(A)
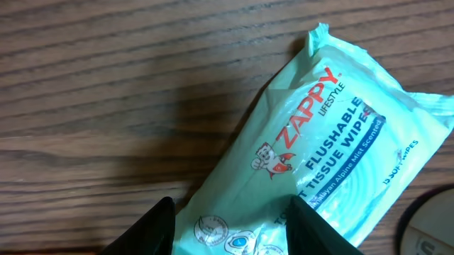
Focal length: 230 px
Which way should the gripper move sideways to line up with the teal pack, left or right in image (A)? right
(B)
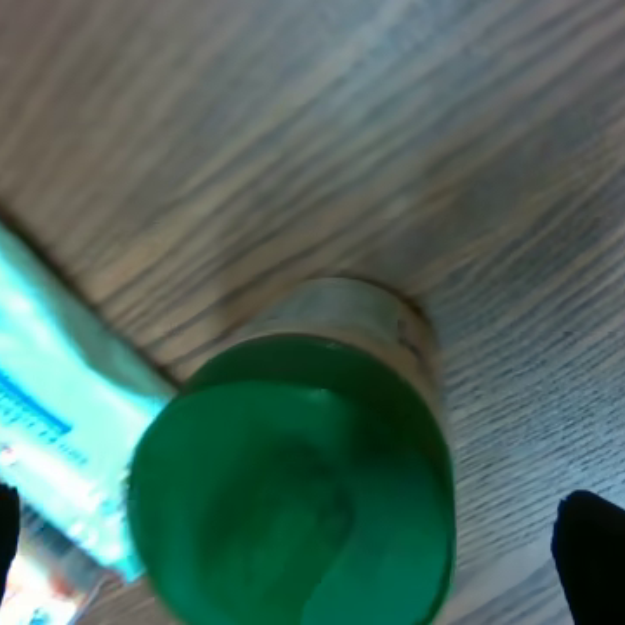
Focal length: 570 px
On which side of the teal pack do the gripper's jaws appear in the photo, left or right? right
